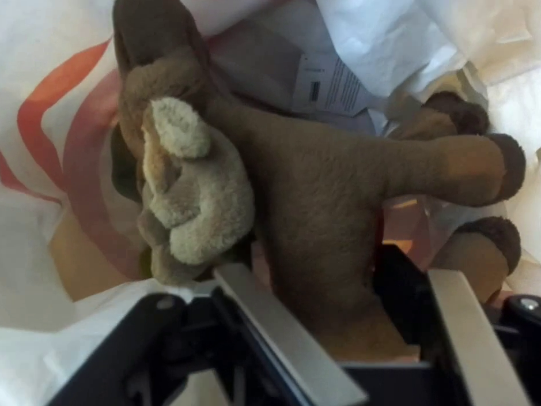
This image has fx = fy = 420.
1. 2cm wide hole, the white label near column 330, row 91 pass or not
Nope
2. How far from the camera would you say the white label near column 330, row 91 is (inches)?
I'd estimate 9.4in.
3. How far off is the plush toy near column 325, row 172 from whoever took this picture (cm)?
13.5cm or so.
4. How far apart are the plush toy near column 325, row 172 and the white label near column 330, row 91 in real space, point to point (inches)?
That's roughly 4.7in.
